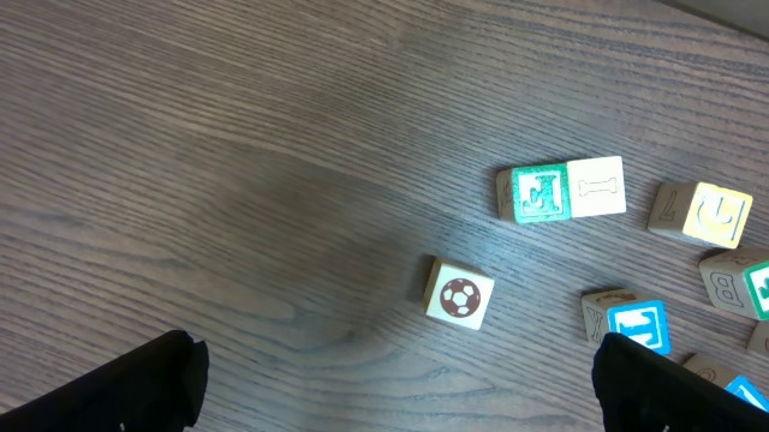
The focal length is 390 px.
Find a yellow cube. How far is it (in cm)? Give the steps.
Position in the image: (701, 210)
Edge pixels: (693, 241), (707, 184)
Apparent size = √((707 - 693)² + (241 - 184)²) = 59 px
True size ≈ 3.2 cm
Distance = focal length × true size / apparent size = 390 × 3.2 / 59 = 21.2 cm
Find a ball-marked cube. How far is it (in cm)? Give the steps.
Position in the image: (458, 293)
Edge pixels: (428, 285), (487, 302)
Apparent size = √((487 - 428)² + (302 - 285)²) = 61 px
True size ≈ 3.3 cm
Distance = focal length × true size / apparent size = 390 × 3.3 / 61 = 21.1 cm
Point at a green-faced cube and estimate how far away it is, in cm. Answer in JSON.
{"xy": [735, 271], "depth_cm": 21.3}
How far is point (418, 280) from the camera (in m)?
0.242
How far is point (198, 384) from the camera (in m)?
0.101
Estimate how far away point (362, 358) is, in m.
0.243
